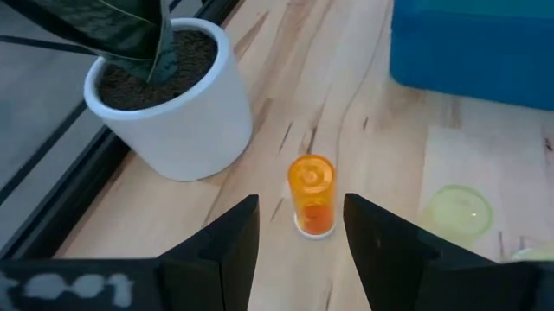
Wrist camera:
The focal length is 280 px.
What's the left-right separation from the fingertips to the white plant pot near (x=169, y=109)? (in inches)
2.8 in to the left
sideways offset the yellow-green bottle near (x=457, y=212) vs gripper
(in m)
0.099 m to the right
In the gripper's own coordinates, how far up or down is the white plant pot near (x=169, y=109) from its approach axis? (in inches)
1.1 in up
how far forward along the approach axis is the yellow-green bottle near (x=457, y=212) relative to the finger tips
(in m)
0.053 m
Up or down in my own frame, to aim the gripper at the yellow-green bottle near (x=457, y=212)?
Down
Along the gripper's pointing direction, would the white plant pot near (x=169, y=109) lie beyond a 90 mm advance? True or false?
False
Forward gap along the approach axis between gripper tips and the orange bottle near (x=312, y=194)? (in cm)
2.3 cm
